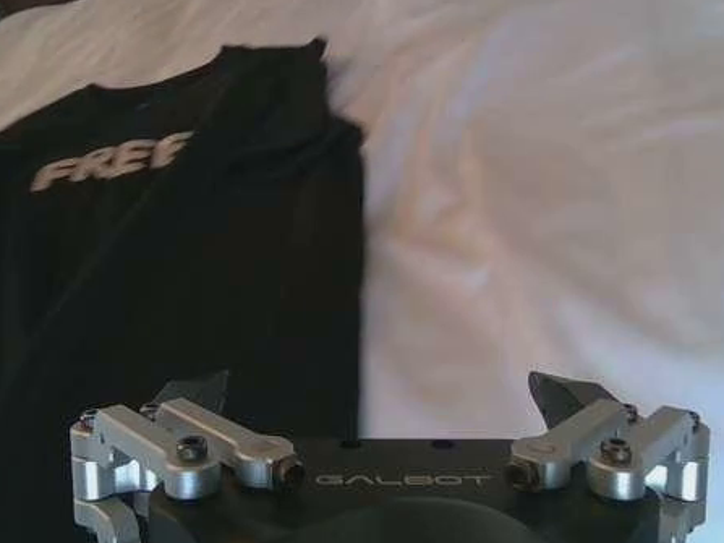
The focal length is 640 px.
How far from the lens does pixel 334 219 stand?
0.407 metres

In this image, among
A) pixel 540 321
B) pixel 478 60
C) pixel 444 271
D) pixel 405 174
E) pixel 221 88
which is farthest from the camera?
pixel 221 88

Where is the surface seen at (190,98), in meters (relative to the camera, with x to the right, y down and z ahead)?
(-0.176, -0.177, 0.636)

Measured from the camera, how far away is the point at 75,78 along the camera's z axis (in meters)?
0.849

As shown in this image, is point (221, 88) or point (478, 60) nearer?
point (478, 60)

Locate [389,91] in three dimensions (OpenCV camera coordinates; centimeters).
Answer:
(2.3, -15.7, 54.6)

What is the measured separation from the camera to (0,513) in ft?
0.933

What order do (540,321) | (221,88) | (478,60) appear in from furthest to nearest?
(221,88) → (478,60) → (540,321)

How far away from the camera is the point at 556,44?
508 millimetres

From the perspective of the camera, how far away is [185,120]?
59.5cm

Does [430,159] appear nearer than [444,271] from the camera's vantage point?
No

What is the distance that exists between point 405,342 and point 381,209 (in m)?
0.121

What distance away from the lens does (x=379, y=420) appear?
0.297m

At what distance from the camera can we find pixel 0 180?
0.570 metres

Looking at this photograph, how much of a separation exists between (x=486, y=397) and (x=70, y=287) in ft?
0.886

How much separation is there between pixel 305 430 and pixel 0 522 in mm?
140

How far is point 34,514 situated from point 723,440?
0.955ft

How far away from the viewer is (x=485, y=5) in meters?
0.659

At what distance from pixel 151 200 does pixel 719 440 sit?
0.379 meters

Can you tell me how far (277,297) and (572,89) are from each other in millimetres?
263

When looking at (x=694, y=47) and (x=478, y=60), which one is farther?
(x=478, y=60)

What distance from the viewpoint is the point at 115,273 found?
401 millimetres

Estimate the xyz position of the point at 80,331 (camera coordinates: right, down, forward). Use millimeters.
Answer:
(-163, 34, 364)
